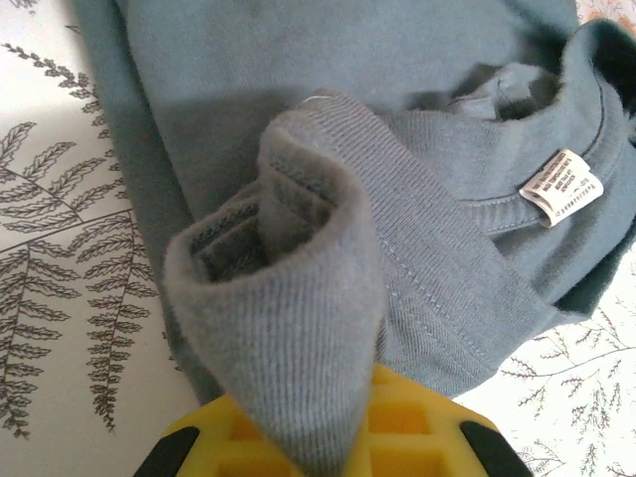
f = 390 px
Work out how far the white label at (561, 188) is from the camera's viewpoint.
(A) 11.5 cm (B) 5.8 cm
A
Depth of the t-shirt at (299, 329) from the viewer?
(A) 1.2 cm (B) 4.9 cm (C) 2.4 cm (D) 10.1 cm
B
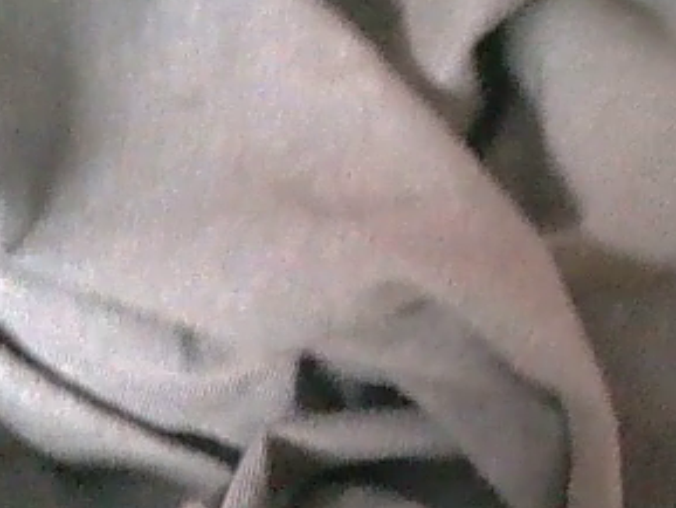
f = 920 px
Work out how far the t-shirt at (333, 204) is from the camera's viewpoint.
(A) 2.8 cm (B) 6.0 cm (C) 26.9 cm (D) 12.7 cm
D
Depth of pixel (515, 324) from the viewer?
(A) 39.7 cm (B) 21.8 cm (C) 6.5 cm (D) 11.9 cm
D
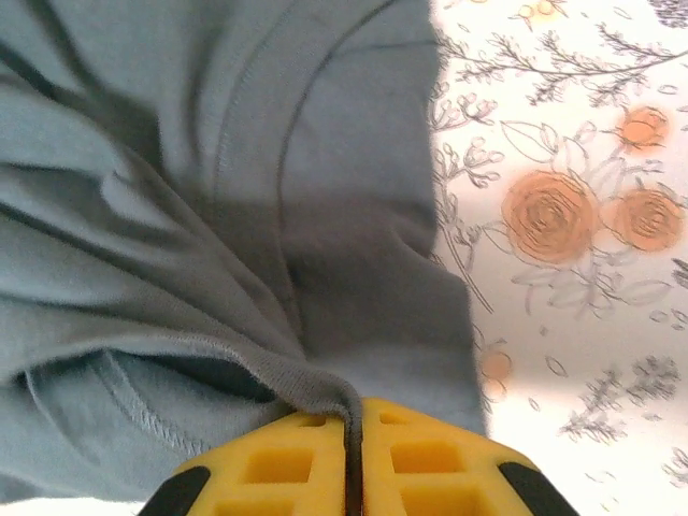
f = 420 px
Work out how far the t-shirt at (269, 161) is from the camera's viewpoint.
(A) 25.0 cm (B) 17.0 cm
B
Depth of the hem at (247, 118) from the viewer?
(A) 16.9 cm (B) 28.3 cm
A
